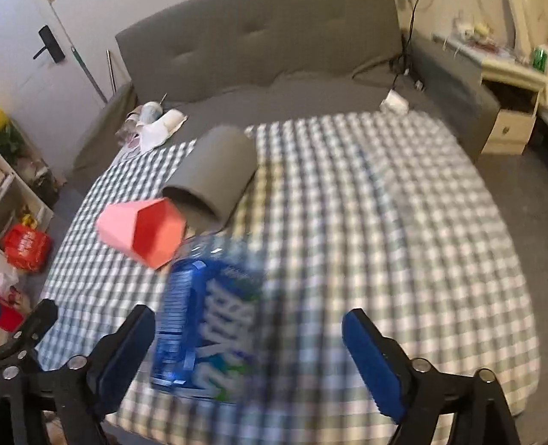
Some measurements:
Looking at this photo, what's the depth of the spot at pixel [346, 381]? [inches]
6.1 in.
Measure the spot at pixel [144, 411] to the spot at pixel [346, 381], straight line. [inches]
6.5 in.
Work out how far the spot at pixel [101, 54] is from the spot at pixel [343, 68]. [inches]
43.6 in.
